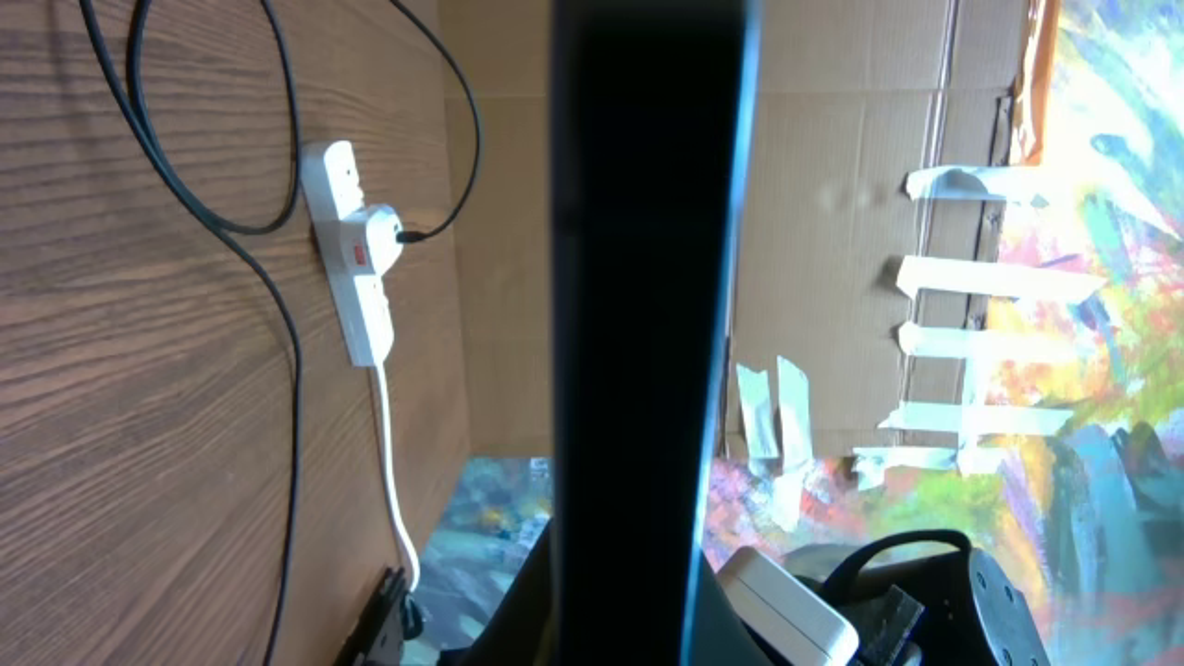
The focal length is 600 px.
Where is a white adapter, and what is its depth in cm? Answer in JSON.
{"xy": [356, 228], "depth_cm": 48.9}
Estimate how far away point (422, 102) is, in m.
0.790
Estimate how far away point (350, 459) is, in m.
0.565
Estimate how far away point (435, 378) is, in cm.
84.5
